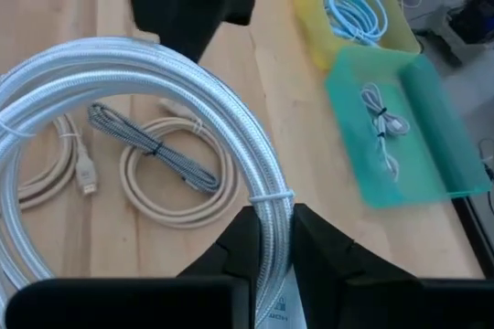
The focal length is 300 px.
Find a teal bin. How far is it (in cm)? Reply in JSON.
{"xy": [444, 175], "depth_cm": 49.3}
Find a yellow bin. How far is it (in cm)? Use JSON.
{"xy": [399, 40], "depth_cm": 55.3}
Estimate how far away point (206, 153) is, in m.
0.384
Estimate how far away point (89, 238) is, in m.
0.300
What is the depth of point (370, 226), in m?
0.415
